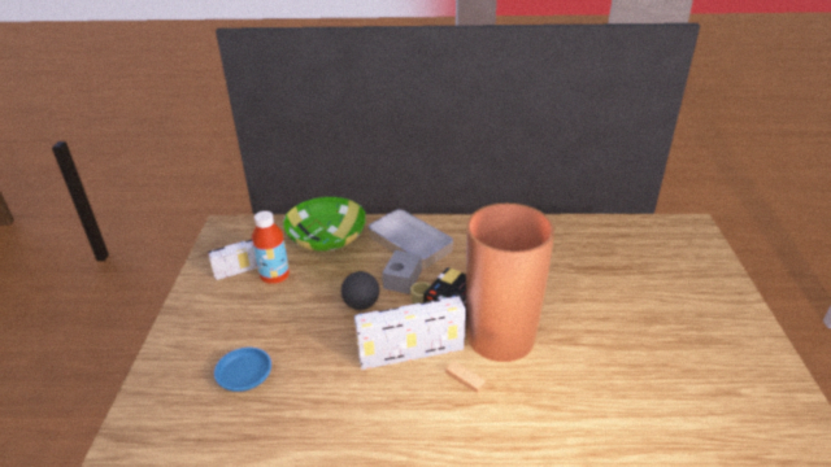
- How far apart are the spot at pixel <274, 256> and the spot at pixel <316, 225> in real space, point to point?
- 179 millimeters
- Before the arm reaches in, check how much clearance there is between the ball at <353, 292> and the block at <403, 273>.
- 22 millimeters
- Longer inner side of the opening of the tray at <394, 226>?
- 151 millimeters
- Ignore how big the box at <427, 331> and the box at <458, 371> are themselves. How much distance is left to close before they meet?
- 30 millimeters
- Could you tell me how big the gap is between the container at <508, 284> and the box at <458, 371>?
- 44 millimeters
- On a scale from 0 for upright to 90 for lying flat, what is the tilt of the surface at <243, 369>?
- 90 degrees
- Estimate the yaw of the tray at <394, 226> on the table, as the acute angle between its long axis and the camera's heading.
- 44 degrees
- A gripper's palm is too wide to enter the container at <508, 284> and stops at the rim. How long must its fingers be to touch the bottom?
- 214 millimeters
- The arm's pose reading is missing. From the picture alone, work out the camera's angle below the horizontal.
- 36 degrees
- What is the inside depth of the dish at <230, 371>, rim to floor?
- 11 millimeters
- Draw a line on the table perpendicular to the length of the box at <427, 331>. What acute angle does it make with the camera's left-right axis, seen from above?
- 77 degrees
